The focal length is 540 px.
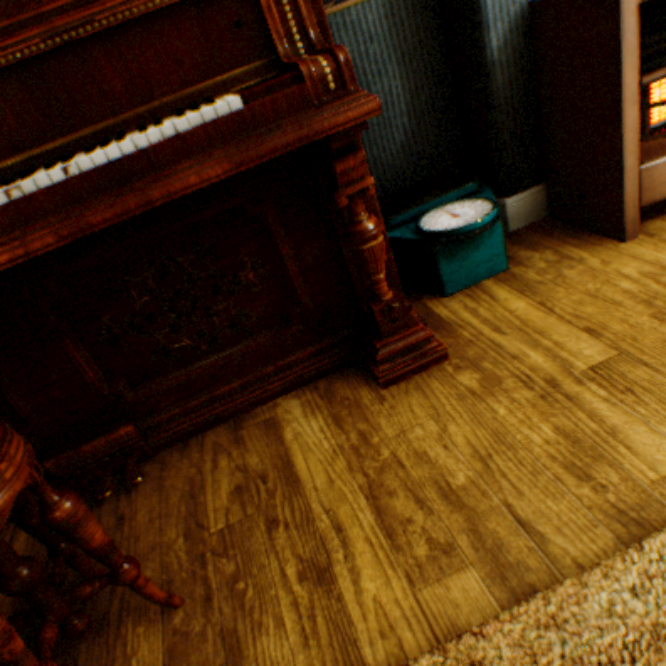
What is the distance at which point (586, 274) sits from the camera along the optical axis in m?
2.13

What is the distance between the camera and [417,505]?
4.66 ft

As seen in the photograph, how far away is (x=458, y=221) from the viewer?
2.23 meters

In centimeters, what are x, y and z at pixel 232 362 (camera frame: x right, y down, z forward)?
(-37, 12, 203)

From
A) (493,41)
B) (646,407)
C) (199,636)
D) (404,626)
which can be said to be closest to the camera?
(404,626)

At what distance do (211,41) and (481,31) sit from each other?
1.27 m

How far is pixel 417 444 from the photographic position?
1620mm

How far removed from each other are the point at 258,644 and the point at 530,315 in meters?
1.46

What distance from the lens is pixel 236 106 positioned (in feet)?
4.61

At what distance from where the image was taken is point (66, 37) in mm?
1416

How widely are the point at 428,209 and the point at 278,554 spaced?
1643mm

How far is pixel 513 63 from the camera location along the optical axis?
2.37 meters

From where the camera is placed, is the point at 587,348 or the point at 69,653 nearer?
the point at 69,653

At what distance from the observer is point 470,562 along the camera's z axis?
1.22 metres

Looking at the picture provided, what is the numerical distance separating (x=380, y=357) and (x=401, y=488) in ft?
1.76

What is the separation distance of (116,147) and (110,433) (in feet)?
3.42

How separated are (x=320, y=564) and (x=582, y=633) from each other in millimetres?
642

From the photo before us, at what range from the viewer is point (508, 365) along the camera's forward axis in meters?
1.81

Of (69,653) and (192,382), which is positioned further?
(192,382)

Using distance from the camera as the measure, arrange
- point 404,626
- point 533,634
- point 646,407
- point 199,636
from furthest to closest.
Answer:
1. point 646,407
2. point 199,636
3. point 404,626
4. point 533,634

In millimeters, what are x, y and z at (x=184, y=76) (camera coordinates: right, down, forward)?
(-403, -689, 1551)

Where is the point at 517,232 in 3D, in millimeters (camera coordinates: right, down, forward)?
(896, -472, 2649)

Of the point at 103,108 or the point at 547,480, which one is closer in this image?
the point at 547,480
